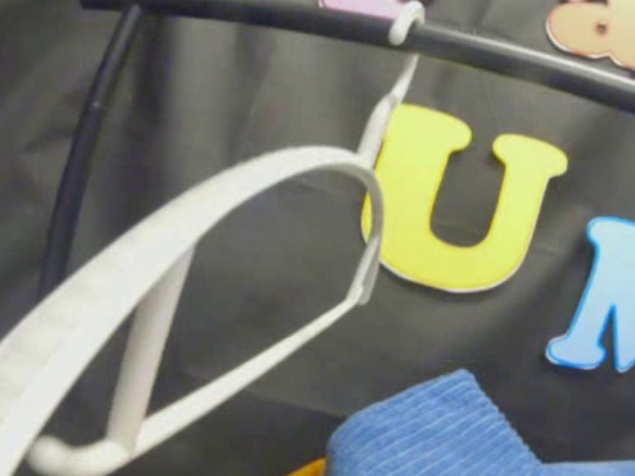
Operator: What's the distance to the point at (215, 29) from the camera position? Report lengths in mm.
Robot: about 773 mm
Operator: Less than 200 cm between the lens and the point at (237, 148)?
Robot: yes
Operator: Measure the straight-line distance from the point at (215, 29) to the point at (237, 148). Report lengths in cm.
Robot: about 25.3 cm
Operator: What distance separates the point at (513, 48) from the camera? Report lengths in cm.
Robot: about 19.7 cm
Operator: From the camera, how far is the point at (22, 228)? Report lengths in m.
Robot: about 0.701 m
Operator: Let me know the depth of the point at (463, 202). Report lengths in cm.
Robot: about 76.7 cm
